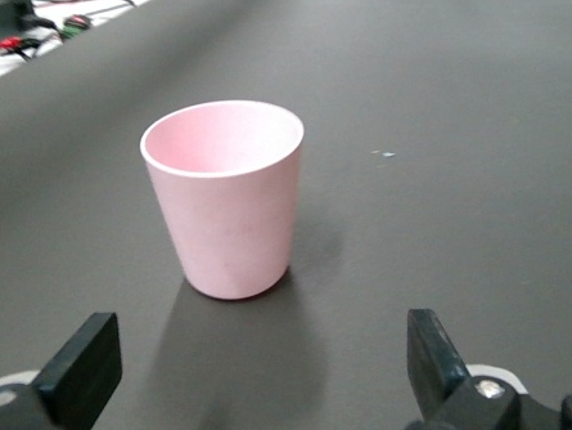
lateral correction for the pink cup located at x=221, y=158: left
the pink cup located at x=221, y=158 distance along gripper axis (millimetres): 115
